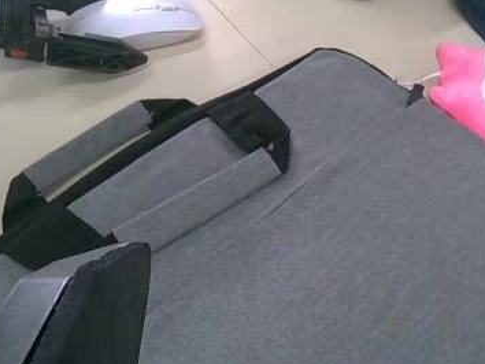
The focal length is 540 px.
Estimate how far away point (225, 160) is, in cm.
32.0
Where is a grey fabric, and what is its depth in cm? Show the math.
Location: (62, 164)
Endpoints: (31, 183), (147, 112)
Span in pixels = √((147 − 31)² + (183 − 112)²) = 136 px
Actual span ≈ 9.7 cm
Depth = focal length × actual span ÷ span in pixels = 540 × 9.7 ÷ 136 = 38.5 cm
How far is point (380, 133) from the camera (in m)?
0.344
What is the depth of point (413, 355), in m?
0.257
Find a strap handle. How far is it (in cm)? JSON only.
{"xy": [29, 192], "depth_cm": 34.3}
